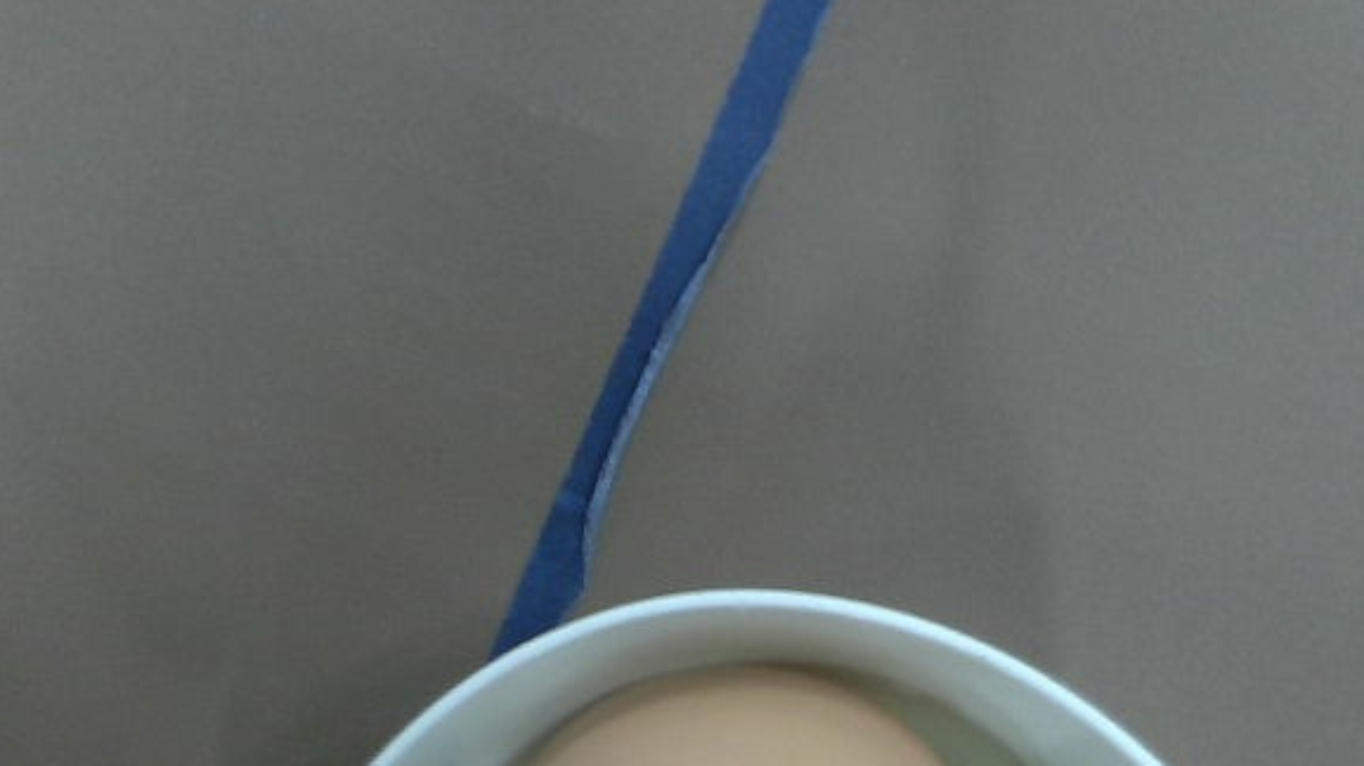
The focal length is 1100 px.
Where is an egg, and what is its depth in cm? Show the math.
Location: (741, 741)
Endpoints: (544, 744), (925, 744)
Size in the image = 925 − 544 = 381 px
Real size ≈ 5.1 cm
Distance = focal length × real size / size in the image = 1100 × 5.1 / 381 = 14.7 cm
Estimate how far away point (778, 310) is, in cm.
17.5
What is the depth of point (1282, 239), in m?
0.173
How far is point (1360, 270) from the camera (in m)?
0.172
